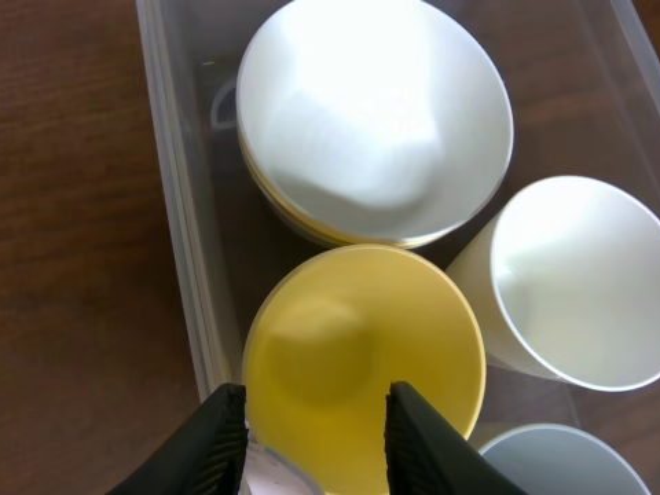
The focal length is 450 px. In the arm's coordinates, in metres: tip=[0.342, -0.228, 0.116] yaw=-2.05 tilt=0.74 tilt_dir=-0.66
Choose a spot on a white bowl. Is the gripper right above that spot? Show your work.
White bowl: pixel (377, 121)
Where the gripper would land: (260, 388)
Gap right in the image: about 0.054 m
Gap up in the image: about 0.134 m
Image right, in the arm's axes = (cos(yaw), sin(yaw)) = (cos(-2.05), sin(-2.05)) = (-0.461, -0.887)
Image up, in the arm's axes = (-sin(yaw), cos(yaw)) = (0.887, -0.461)
Move = gap right * image right + gap up * image up = 0.054 * (-0.461, -0.887) + 0.134 * (0.887, -0.461) = (0.094, -0.110) m
Target = tip + move = (0.342, -0.228) + (0.094, -0.110) = (0.436, -0.338) m
Distance to move = sqrt(0.094^2 + (-0.110)^2) = 0.145 m
Lined up (within 0.02 m)? 0.145 >= 0.02, so no
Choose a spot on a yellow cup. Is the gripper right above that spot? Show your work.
Yellow cup: pixel (367, 282)
Where the gripper would land: (260, 388)
Gap right in the image: about 0.031 m
Gap up in the image: about 0.038 m
Image right, in the arm's axes = (cos(yaw), sin(yaw)) = (cos(-2.05), sin(-2.05)) = (-0.461, -0.887)
Image up, in the arm's axes = (-sin(yaw), cos(yaw)) = (0.887, -0.461)
Move = gap right * image right + gap up * image up = 0.031 * (-0.461, -0.887) + 0.038 * (0.887, -0.461) = (0.019, -0.045) m
Target = tip + move = (0.342, -0.228) + (0.019, -0.045) = (0.361, -0.273) m
Distance to move = sqrt(0.019^2 + (-0.045)^2) = 0.049 m
Lined up (within 0.02 m)? 0.049 >= 0.02, so no
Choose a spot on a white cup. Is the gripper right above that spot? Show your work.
White cup: pixel (569, 274)
Where the gripper would land: (260, 388)
Gap right in the image: about 0.134 m
Gap up in the image: about 0.050 m
Image right, in the arm's axes = (cos(yaw), sin(yaw)) = (cos(-2.05), sin(-2.05)) = (-0.461, -0.887)
Image up, in the arm's axes = (-sin(yaw), cos(yaw)) = (0.887, -0.461)
Move = gap right * image right + gap up * image up = 0.134 * (-0.461, -0.887) + 0.050 * (0.887, -0.461) = (-0.017, -0.142) m
Target = tip + move = (0.342, -0.228) + (-0.017, -0.142) = (0.325, -0.370) m
Distance to move = sqrt((-0.017)^2 + (-0.142)^2) = 0.143 m
Lined up (within 0.02 m)? 0.143 >= 0.02, so no
